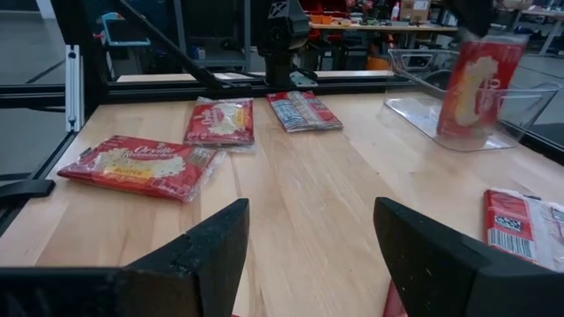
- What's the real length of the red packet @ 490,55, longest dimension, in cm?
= 14.7
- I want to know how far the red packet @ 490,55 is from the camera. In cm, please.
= 39.5
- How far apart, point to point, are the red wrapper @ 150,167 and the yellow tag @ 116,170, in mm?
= 37
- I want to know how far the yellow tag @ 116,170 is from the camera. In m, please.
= 0.335
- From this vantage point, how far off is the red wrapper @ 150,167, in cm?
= 34.4
